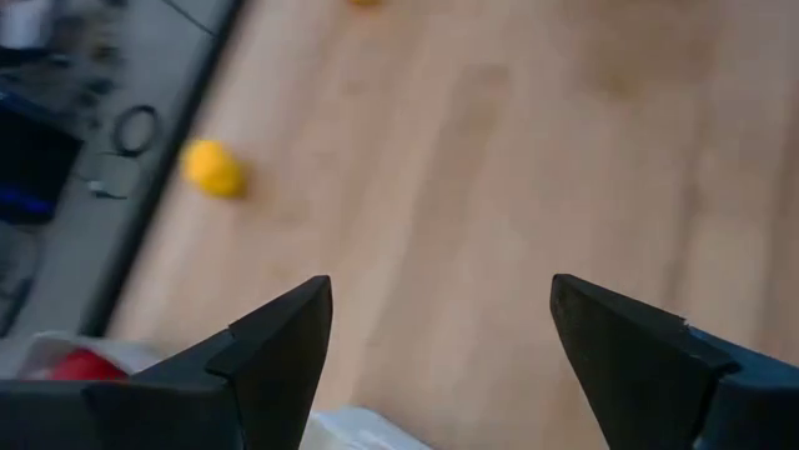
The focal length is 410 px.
Prompt: From the fingertips, how far forward (along the gripper axis) is the yellow lemon near (212, 169)?
Response: 28.8 cm

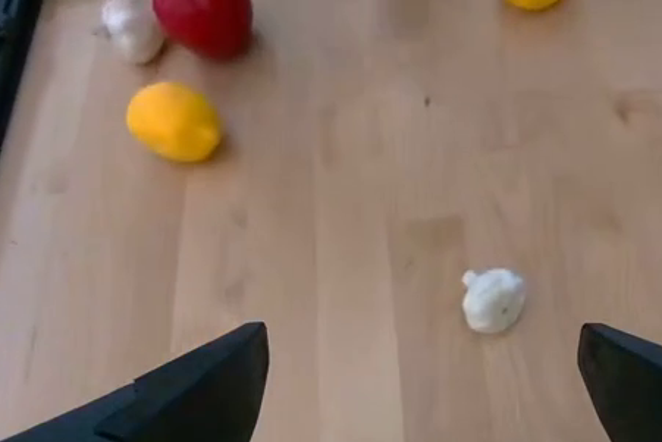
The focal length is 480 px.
Prompt: From the fingertips, how far forward (along the gripper axis) is the toy tomato near (207, 24)?
Response: 27.5 cm

